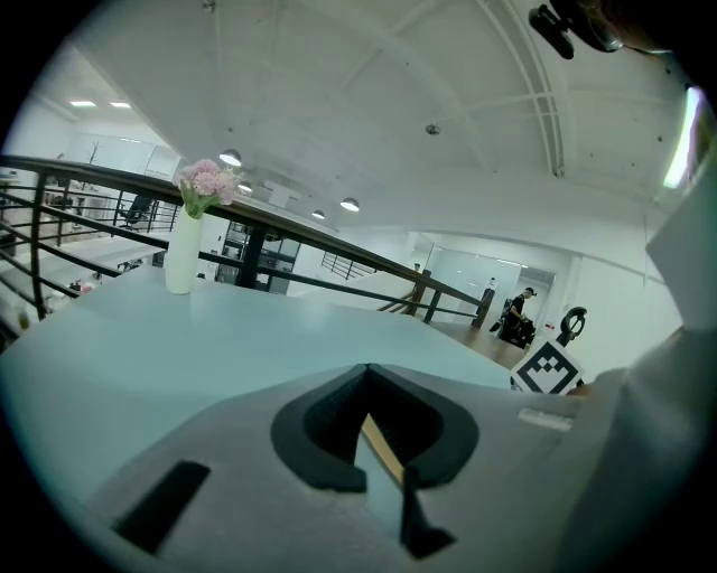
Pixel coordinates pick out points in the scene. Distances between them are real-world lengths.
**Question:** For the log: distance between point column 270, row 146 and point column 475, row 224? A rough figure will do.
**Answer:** 5.4 meters

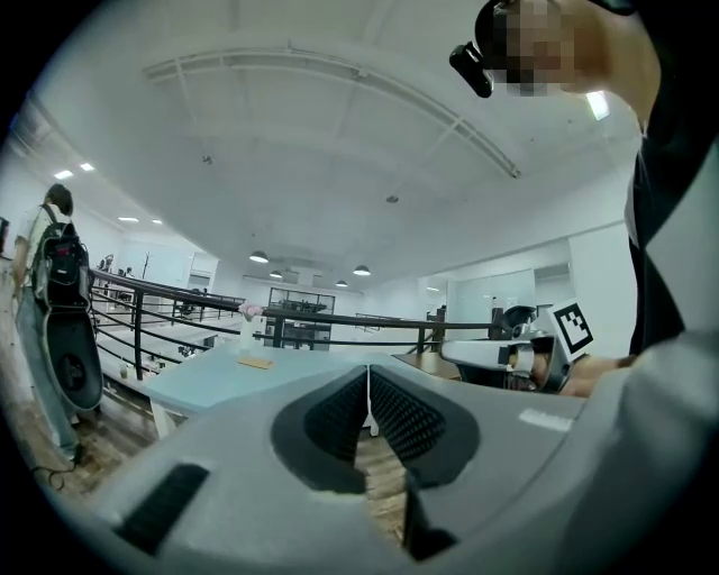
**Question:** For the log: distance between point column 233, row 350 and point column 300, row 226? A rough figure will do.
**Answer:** 4.6 meters

